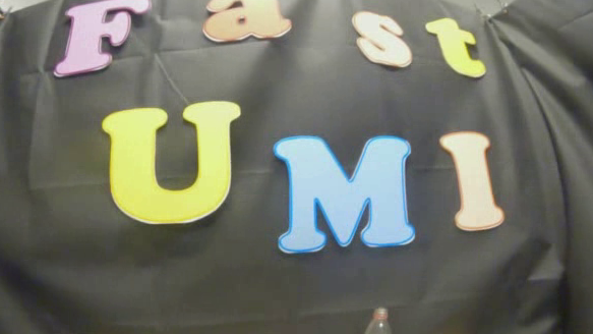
estimated depth of the spot at pixel (280, 73)	85.6 cm
point-to-point distance the spot at pixel (482, 124)–the spot at pixel (482, 219)	33.8 cm
depth of the spot at pixel (143, 4)	86.9 cm
closer one (the spot at pixel (66, 238), the spot at pixel (473, 330))	The spot at pixel (66, 238)
